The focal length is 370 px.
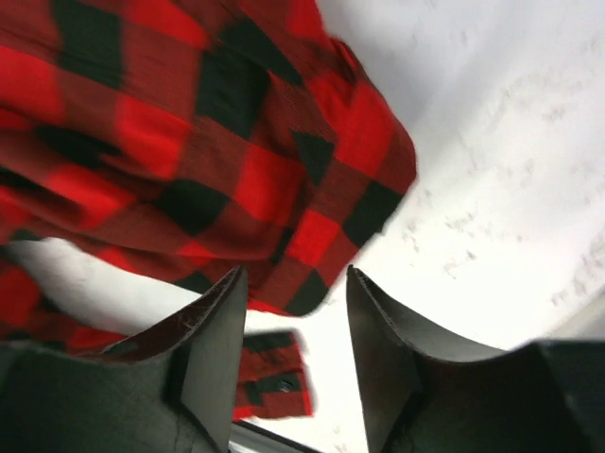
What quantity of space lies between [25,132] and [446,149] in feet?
0.790

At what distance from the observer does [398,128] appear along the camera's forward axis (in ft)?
0.595

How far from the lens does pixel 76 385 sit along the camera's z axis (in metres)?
0.042

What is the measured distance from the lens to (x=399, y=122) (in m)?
0.190

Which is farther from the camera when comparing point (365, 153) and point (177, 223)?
point (177, 223)

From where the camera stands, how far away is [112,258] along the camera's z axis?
23.3 centimetres

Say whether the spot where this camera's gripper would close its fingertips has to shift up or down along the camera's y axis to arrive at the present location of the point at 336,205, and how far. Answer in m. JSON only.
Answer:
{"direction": "up", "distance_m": 0.033}

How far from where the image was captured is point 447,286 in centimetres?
25.1

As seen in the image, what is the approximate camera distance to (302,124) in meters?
0.183

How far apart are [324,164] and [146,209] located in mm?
104

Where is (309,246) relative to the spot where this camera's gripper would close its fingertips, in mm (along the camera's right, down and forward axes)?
(7, -10, 66)

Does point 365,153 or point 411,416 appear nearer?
point 411,416

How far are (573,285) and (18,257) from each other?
0.395 meters

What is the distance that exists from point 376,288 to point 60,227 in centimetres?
19.6

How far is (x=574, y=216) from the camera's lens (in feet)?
0.717

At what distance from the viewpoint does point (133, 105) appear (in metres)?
0.205

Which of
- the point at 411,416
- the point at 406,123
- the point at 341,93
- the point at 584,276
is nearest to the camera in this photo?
the point at 411,416

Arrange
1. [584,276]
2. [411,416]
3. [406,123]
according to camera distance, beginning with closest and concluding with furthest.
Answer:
[411,416], [406,123], [584,276]

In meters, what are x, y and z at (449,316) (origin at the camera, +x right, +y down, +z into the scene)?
(0.107, 0.064, 0.264)

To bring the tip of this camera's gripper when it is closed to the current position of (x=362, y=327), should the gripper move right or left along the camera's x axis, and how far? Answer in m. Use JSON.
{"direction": "right", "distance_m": 0.021}

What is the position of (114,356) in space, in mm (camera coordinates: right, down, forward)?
(-34, 24, 68)

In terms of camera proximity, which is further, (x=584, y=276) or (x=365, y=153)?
(x=584, y=276)

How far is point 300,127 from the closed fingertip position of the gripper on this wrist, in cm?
7.9

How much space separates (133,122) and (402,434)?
206 mm

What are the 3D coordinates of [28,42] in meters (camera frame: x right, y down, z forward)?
(-0.143, -0.097, 0.193)

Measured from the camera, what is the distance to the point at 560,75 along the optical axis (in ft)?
0.600

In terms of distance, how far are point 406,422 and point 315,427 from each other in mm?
314
